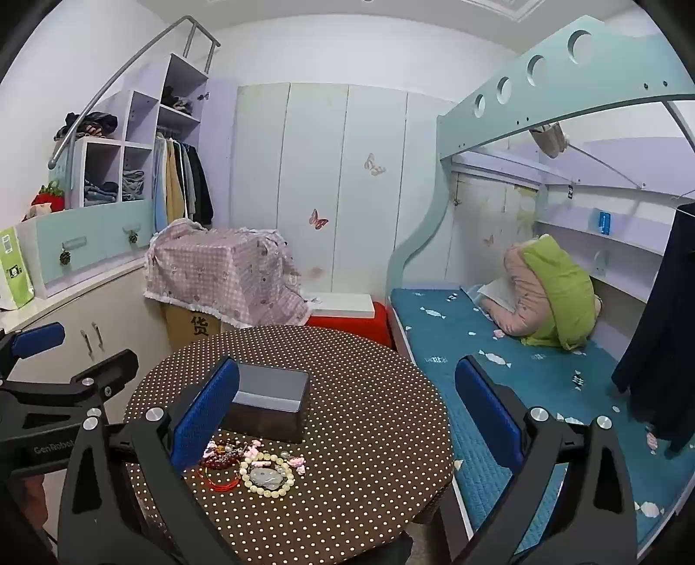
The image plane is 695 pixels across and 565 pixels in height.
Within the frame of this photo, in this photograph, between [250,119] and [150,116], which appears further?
[250,119]

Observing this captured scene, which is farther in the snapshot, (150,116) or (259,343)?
(150,116)

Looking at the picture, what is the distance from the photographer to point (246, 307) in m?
1.068

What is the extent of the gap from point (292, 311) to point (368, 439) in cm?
124.2

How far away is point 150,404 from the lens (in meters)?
0.338

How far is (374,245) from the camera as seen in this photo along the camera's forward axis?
1.769m

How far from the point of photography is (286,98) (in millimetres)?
1451

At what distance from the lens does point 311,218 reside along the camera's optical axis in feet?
5.626

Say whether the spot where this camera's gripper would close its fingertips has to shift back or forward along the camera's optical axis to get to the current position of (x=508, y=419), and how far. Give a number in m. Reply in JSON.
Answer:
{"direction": "back", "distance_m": 0.064}

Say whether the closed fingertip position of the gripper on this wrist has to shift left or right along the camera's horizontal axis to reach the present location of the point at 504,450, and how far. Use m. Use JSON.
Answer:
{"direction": "right", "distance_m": 0.049}

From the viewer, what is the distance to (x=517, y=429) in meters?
0.060

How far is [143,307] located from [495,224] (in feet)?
7.248

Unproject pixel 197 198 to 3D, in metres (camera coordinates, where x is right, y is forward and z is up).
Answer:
(-0.921, 1.418, 0.521)

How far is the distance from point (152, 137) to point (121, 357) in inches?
58.72

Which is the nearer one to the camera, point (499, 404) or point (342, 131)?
point (499, 404)

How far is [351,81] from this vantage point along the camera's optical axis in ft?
4.671

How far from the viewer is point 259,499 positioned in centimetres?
23.0

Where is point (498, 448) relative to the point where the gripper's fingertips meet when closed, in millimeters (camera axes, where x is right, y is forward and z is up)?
(49, -63, -18)

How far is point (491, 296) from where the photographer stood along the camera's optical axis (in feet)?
4.689

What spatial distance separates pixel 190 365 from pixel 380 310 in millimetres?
1393

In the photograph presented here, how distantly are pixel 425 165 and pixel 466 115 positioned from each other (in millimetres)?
543

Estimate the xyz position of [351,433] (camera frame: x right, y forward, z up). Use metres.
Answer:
(0.007, 0.357, -0.224)

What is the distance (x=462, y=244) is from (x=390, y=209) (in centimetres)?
56.7

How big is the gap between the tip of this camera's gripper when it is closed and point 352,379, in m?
0.385

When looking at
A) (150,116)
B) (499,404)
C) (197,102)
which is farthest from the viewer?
(197,102)

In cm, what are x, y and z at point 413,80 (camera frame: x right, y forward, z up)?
(45.4, 141.3, 138.7)

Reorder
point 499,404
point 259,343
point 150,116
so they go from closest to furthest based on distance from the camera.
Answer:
point 499,404
point 259,343
point 150,116
